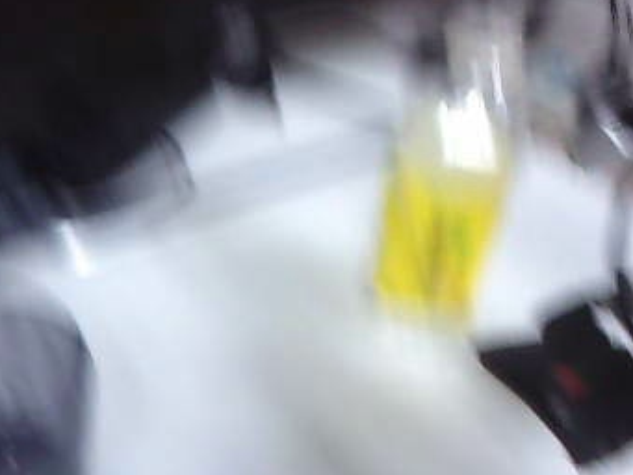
Q: Estimate the real-world distance between pixel [388, 130] and pixel [606, 431].
A) 21 centimetres B) 34 centimetres
A: B
Q: Estimate the camera's range to pixel [153, 468].
A) 18 centimetres B) 37 centimetres C) 151 centimetres D) 74 centimetres
A: B
Q: Between pixel [153, 468] and pixel [275, 277], how far is it?
A) 8 centimetres B) 14 centimetres
A: B
Q: What's the distance to pixel [362, 140] from the camera position?
A) 10 centimetres B) 19 centimetres C) 33 centimetres D) 60 centimetres
A: D
